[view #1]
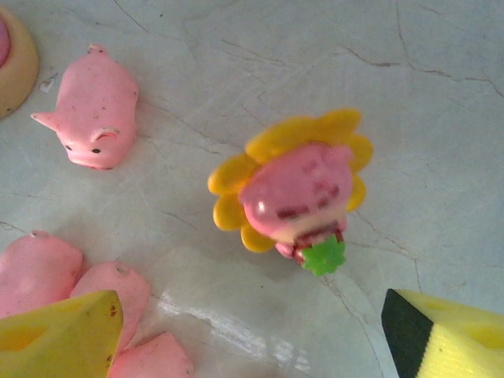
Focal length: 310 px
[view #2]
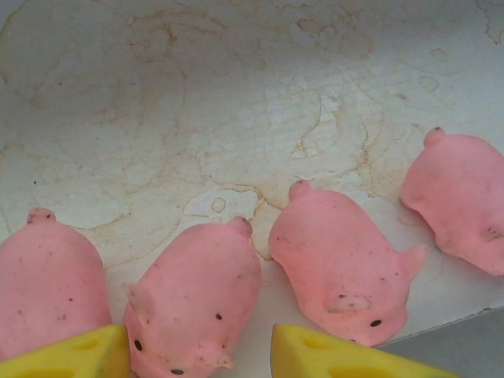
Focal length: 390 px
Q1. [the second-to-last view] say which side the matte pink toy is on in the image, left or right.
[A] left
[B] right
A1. A

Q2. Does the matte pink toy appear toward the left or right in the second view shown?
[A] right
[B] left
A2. B

